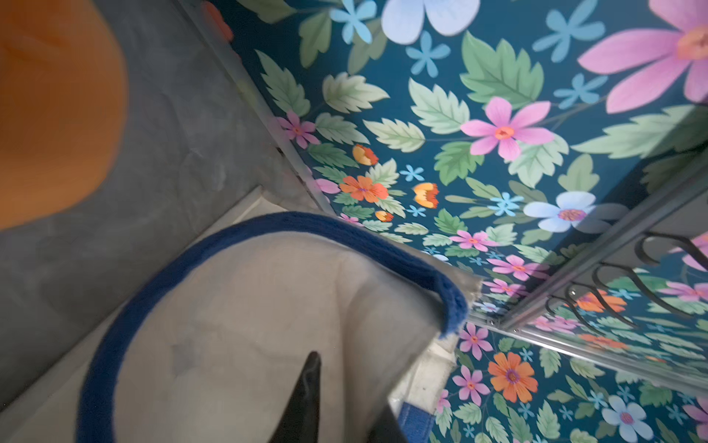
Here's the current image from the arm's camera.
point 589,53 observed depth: 0.167m
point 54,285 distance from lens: 0.156m
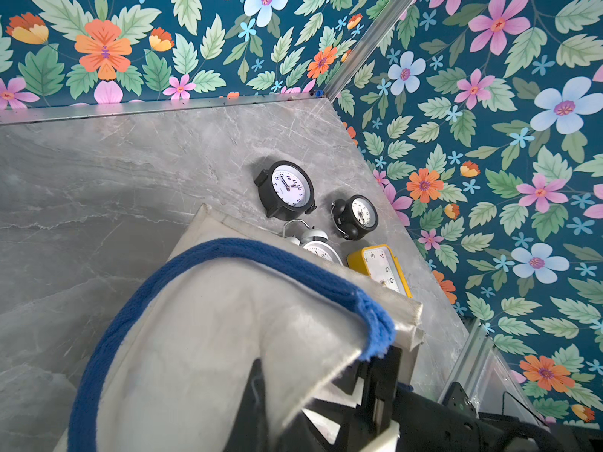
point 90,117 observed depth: 0.355m
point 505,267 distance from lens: 0.637m
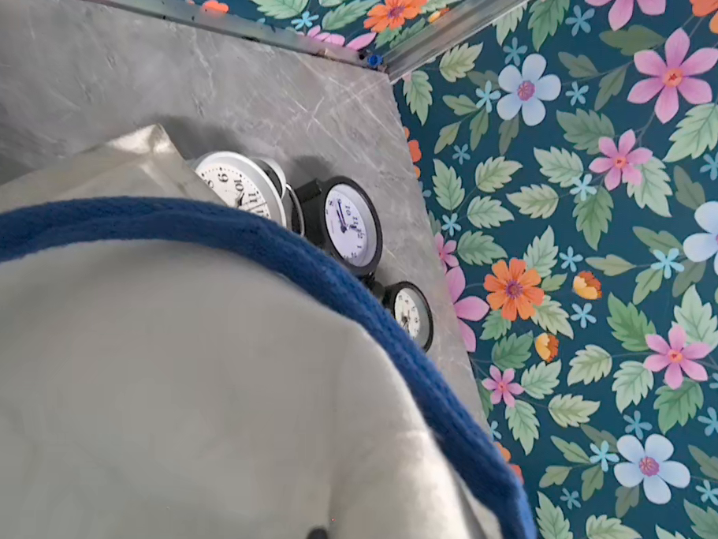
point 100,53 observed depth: 0.419m
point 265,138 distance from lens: 0.545m
